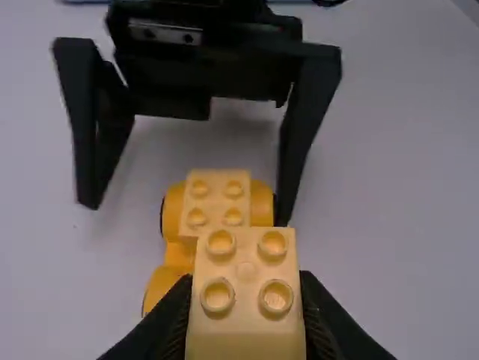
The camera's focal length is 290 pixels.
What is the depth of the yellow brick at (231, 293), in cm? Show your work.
Real span ≈ 3.0 cm
Opposite edges: (191, 293), (300, 293)
Span in pixels = 300 − 191 = 109 px
Distance = focal length × real span / span in pixels = 290 × 3.0 / 109 = 8.0 cm
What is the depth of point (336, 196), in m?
0.188
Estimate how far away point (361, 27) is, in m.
0.328
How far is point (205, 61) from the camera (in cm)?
15.4
